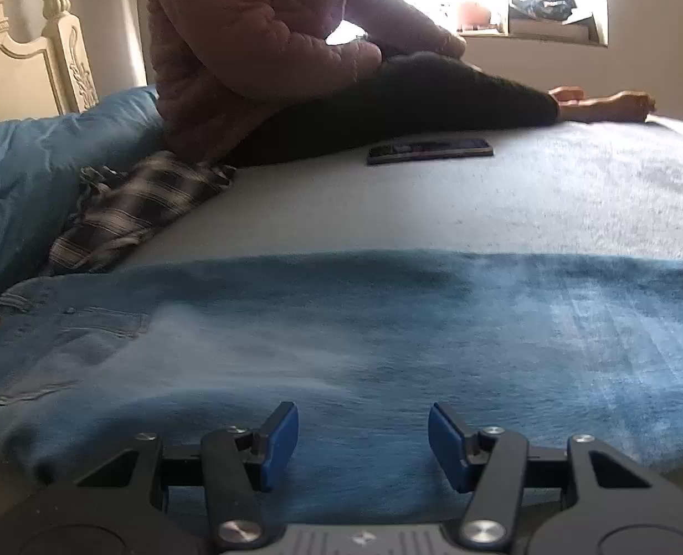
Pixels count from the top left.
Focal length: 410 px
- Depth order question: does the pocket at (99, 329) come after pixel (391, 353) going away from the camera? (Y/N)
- Y
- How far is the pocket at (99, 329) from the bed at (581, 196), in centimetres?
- about 43.2 cm
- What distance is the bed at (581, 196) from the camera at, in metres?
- about 0.359 m
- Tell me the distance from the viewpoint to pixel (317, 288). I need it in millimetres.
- about 270 mm
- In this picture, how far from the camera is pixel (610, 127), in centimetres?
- about 57.8 cm
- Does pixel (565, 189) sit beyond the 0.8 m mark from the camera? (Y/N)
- N
